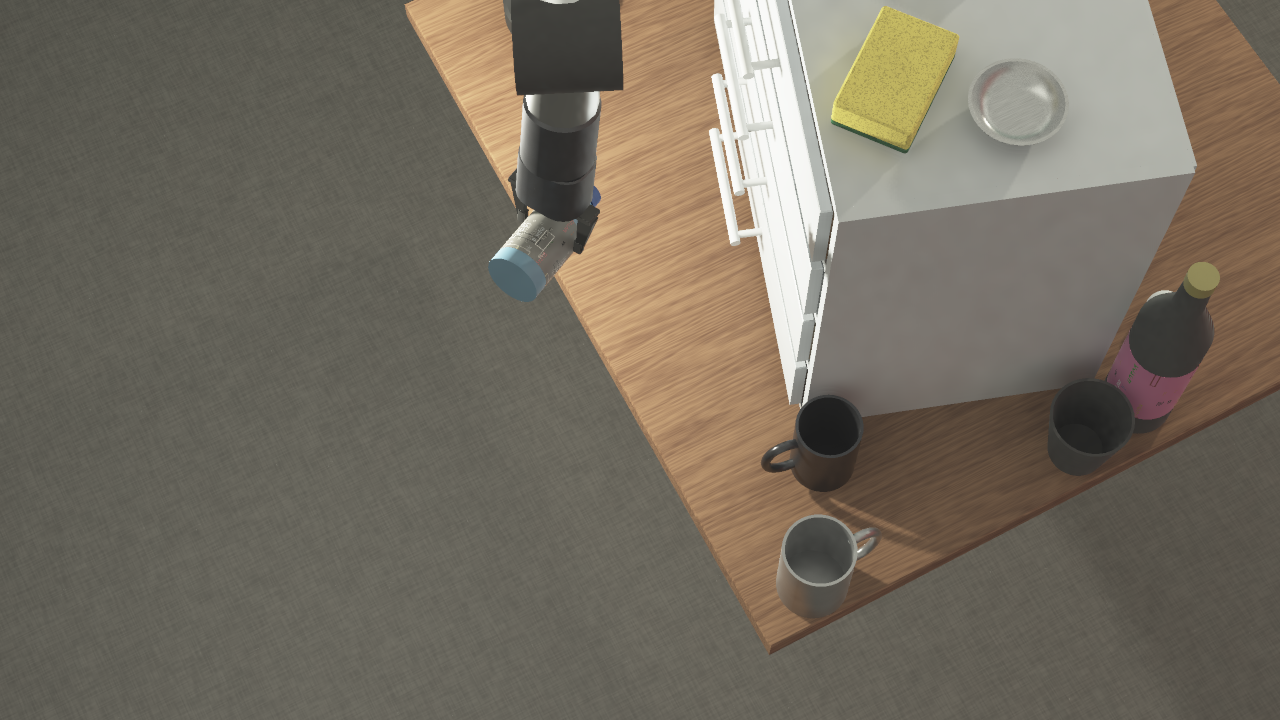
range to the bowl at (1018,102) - 182 cm
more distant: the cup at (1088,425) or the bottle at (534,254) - The cup
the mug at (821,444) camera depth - 219 cm
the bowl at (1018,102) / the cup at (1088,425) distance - 50 cm
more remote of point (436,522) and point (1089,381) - Point (436,522)
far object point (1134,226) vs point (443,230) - Point (443,230)
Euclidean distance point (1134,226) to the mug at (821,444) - 46 cm
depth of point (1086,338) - 210 cm
